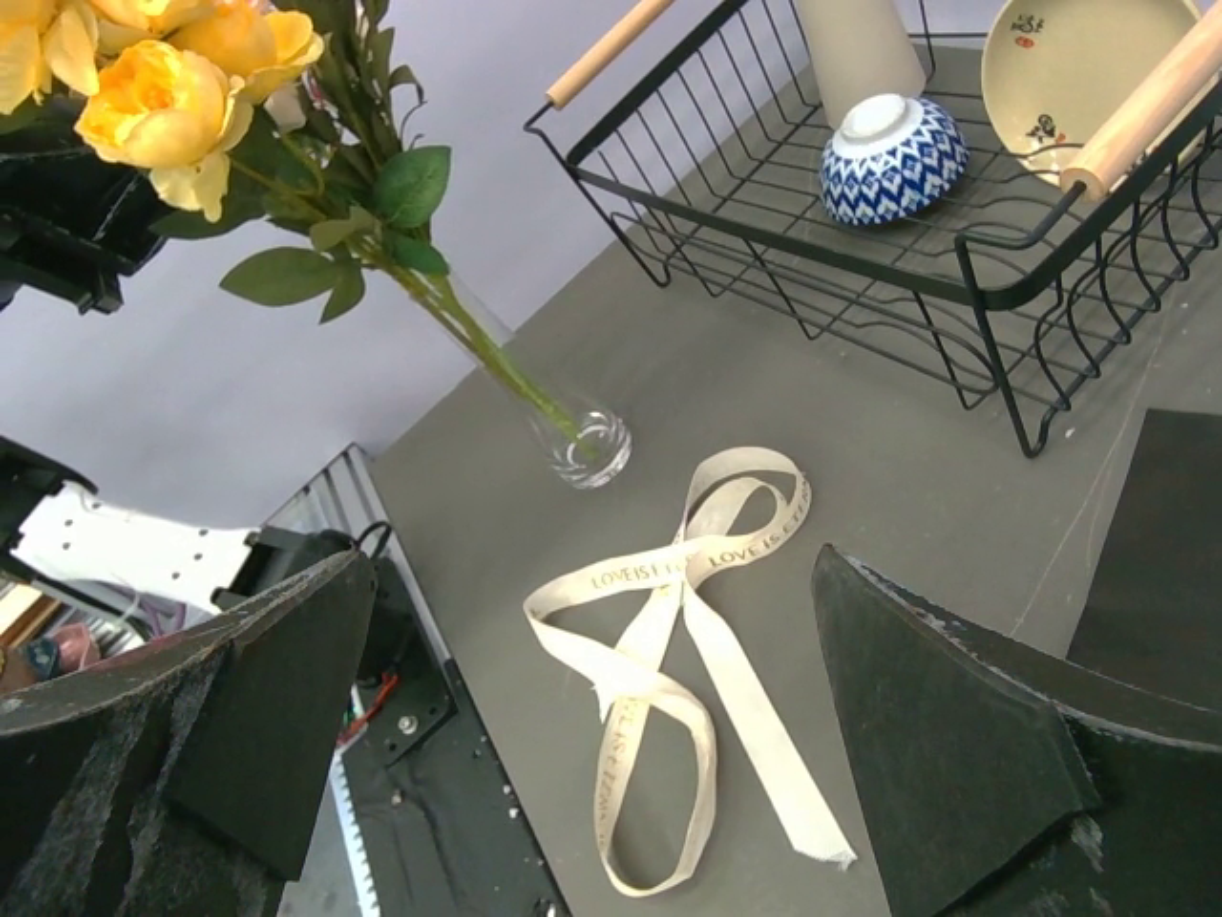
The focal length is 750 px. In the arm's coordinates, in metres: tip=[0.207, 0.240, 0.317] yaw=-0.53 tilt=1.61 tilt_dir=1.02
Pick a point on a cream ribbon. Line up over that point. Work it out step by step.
Cream ribbon: pixel (669, 566)
Spot straight below the gripper: (910, 891)
Gap right in the picture ~ -0.103 m
Gap up in the picture ~ 0.208 m
Picture right, in the arm's axes = (cos(yaw), sin(yaw)) = (cos(-0.53), sin(-0.53)) = (0.863, -0.506)
Picture up, in the arm's axes = (-sin(yaw), cos(yaw)) = (0.506, 0.863)
Move = gap right * picture right + gap up * picture up = -0.103 * (0.863, -0.506) + 0.208 * (0.506, 0.863) = (0.016, 0.232) m
Goal = tip + move = (0.207, 0.240) + (0.016, 0.232) = (0.223, 0.472) m
Length of the move = sqrt(0.016**2 + 0.232**2) = 0.233 m
Lined up already (within 0.02 m)? 0.233 >= 0.02, so no
